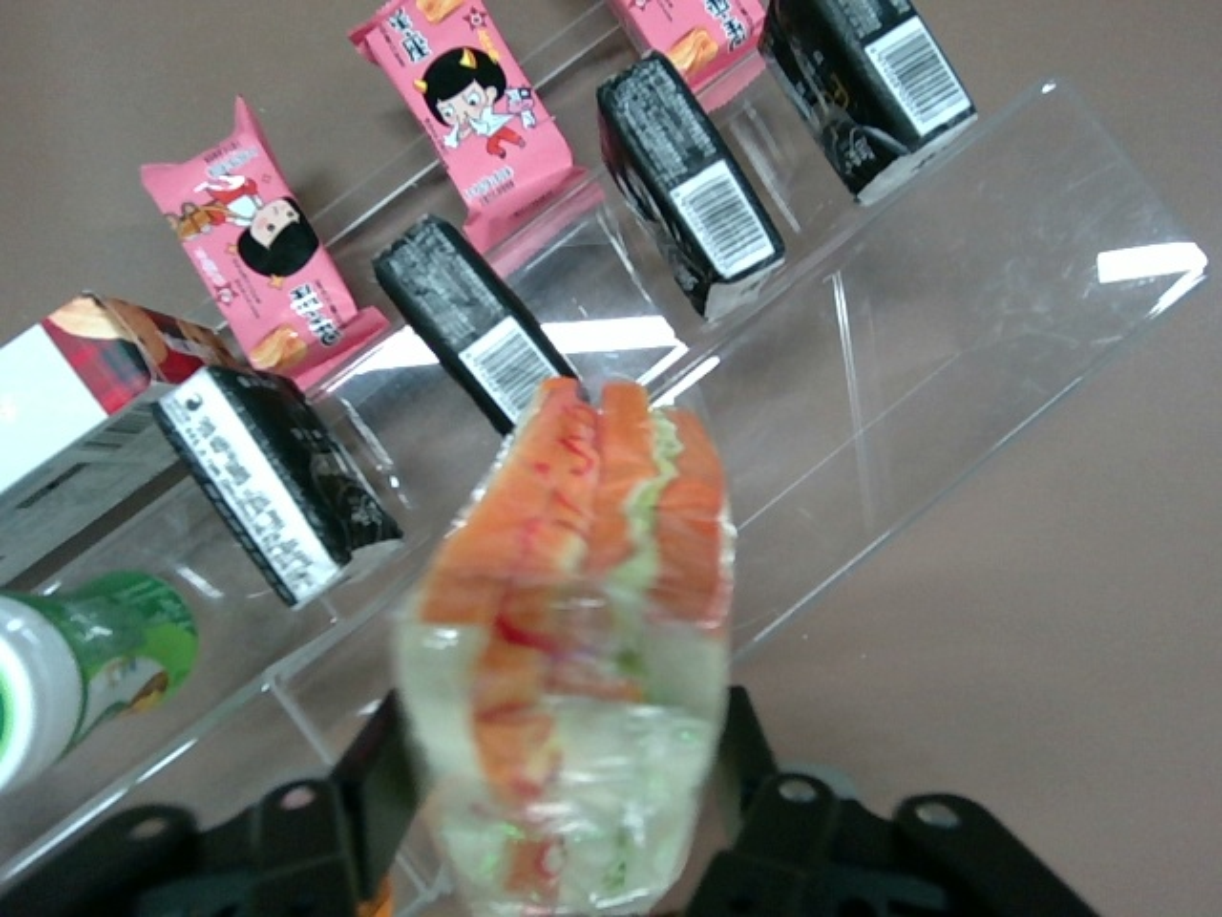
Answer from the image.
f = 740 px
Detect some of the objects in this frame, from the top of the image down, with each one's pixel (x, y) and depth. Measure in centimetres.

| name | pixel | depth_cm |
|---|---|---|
| pink snack packet | [711, 42] | 29.7 |
| black snack box | [879, 94] | 22.0 |
| pink snack packet | [495, 140] | 29.3 |
| black snack box | [663, 151] | 21.7 |
| pink snack packet | [231, 209] | 29.1 |
| black snack box | [476, 327] | 21.5 |
| clear acrylic display shelf | [900, 342] | 36.0 |
| red and white box | [79, 434] | 24.3 |
| black snack box | [302, 509] | 21.3 |
| green bottle | [75, 661] | 19.9 |

